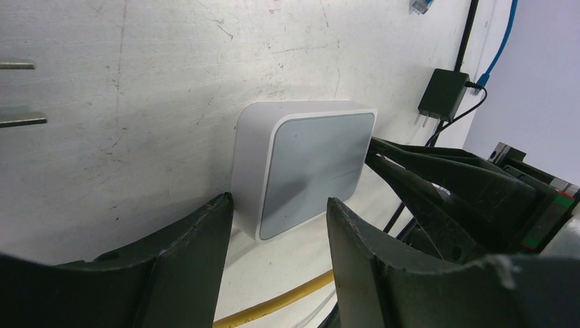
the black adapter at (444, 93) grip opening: 3.7 cm
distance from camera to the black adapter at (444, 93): 31.5 cm
